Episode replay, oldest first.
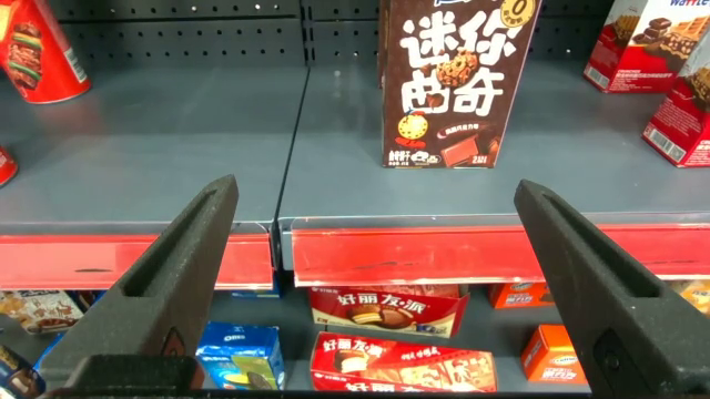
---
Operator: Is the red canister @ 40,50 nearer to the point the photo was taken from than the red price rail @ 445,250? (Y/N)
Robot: N
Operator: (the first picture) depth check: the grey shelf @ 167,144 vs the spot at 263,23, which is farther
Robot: spot at 263,23
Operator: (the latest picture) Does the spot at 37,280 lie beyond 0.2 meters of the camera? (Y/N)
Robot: Y
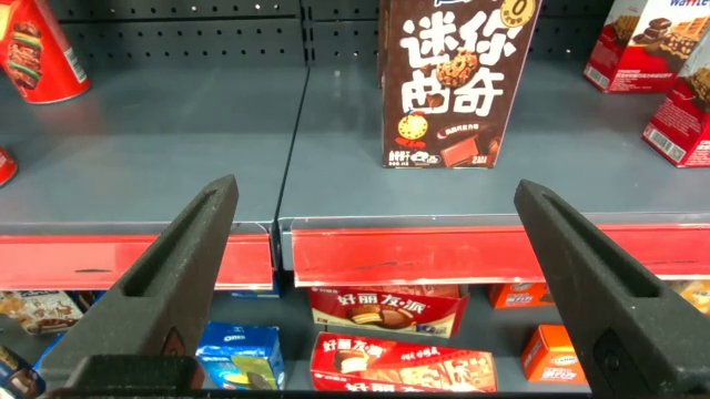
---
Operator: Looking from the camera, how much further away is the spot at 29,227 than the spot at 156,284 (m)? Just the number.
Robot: 0.174
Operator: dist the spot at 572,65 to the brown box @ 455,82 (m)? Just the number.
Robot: 0.304
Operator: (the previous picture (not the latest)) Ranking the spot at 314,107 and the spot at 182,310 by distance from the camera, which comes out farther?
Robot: spot at 314,107
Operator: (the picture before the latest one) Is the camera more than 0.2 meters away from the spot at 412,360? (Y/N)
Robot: Y
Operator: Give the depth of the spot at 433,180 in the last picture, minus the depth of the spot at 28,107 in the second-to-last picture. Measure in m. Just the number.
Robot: -0.114
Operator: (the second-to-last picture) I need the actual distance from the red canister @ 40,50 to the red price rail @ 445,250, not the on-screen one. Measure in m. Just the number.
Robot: 0.451
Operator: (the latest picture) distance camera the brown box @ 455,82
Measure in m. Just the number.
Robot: 0.250
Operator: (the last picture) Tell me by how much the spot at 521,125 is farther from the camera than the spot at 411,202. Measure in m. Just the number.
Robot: 0.083
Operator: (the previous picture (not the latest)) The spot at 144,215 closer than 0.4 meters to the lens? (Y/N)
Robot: Y
